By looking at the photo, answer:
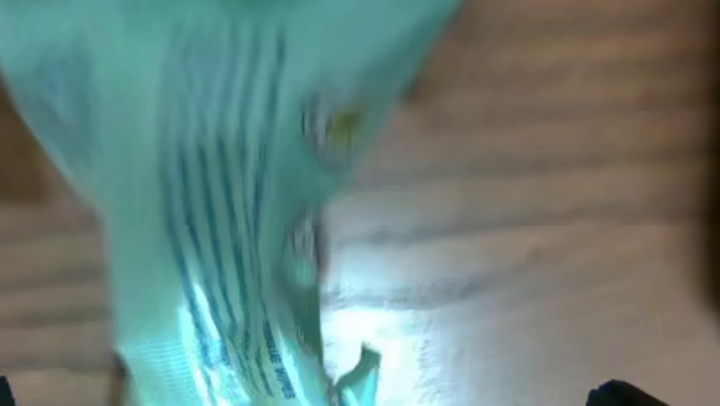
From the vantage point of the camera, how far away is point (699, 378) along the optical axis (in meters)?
0.199

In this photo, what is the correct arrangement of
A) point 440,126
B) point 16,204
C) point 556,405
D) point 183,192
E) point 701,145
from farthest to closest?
point 556,405
point 701,145
point 440,126
point 16,204
point 183,192

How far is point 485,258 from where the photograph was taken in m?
0.161

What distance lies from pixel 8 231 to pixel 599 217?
0.495ft

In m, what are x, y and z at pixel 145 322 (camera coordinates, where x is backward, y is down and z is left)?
(-0.087, 0.019, 0.033)

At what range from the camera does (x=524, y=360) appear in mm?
178

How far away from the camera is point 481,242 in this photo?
0.158 meters

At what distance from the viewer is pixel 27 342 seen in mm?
135

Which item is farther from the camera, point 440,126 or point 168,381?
point 440,126

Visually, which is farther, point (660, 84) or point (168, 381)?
point (660, 84)

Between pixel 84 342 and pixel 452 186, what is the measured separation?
10.1cm

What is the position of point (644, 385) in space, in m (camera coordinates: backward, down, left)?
(-0.194, 0.058, -0.090)

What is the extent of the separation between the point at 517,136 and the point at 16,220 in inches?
4.78

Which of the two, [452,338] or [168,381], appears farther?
[452,338]

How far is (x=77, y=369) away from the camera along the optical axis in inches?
5.55

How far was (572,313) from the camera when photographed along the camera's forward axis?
6.92 inches

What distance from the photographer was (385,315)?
15.9 cm

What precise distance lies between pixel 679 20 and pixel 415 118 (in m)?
0.070

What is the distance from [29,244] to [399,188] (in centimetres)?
8.9

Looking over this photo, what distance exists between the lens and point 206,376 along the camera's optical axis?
9.1cm

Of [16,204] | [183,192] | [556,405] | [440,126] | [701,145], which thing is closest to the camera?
[183,192]

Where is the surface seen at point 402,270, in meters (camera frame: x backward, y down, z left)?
(-0.155, 0.018, -0.011)

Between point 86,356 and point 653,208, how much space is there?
0.516 ft
